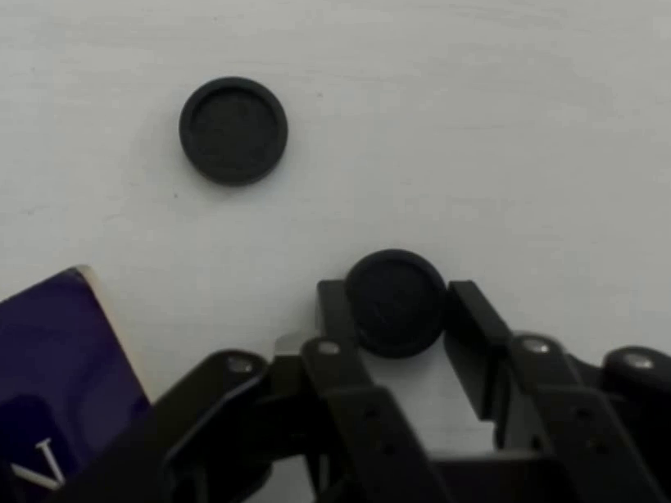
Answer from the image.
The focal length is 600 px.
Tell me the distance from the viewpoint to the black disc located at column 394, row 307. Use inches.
Approximately 6.7 inches.

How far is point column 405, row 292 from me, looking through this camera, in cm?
Approximately 17.2 centimeters.

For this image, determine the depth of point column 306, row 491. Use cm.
Approximately 16.7 centimeters.

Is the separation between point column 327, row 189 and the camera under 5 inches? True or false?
False.

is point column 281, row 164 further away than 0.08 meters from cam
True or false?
True.

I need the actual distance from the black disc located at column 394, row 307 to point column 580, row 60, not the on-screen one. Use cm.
Approximately 10.1 centimeters.

